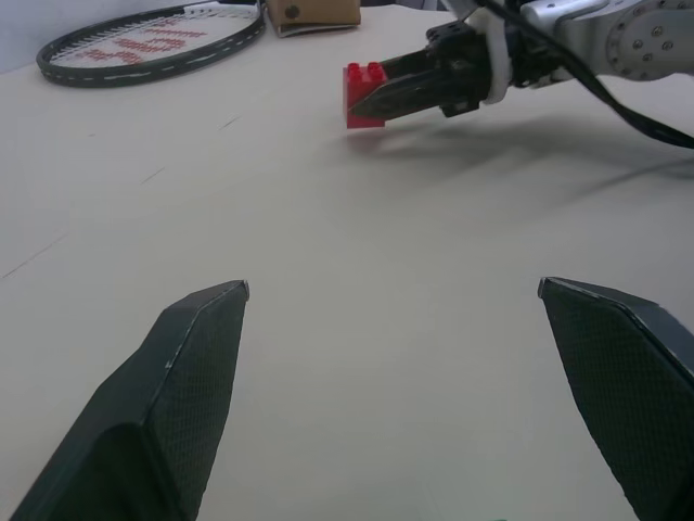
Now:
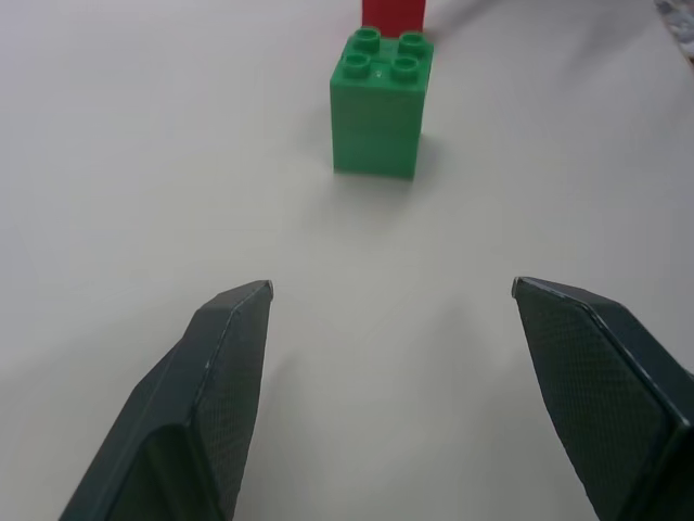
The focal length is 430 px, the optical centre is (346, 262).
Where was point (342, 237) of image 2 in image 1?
[423, 344]
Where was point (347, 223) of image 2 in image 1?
[429, 334]
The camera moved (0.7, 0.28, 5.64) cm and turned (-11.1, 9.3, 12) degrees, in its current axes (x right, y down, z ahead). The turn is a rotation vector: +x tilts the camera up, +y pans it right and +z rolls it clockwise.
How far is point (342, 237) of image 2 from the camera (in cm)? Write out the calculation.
Same point in image 1: (423, 344)
Lens distortion: small
Without the rotation = (423, 344) rotated by (11.1, -9.3, -12) degrees = (358, 249)
Shift in x = 358 - 342 = 16 px
Pixels from centre = 358 - 346 = 12 px
Depth = (focal length * move right - pixels from centre * move ahead) / shift = (430 * 0.7 - 12 * 5.64) / 16 = (301 - 67.68) / 16 = 233.32 / 16 = 14.6 cm
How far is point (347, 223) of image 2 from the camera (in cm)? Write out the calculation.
Same point in image 1: (429, 334)
Lens distortion: small
Without the rotation = (429, 334) rotated by (11.1, -9.3, -12) degrees = (362, 239)
Shift in y = 239 - 223 = 16 px
Pixels from centre = 239 - 262 = -23 px
Depth = (focal length * move down - pixels from centre * move ahead) / shift = (430 * 0.28 - (-23) * 5.64) / 16 = (120.4 - (-129.72)) / 16 = 250.12 / 16 = 15.6 cm
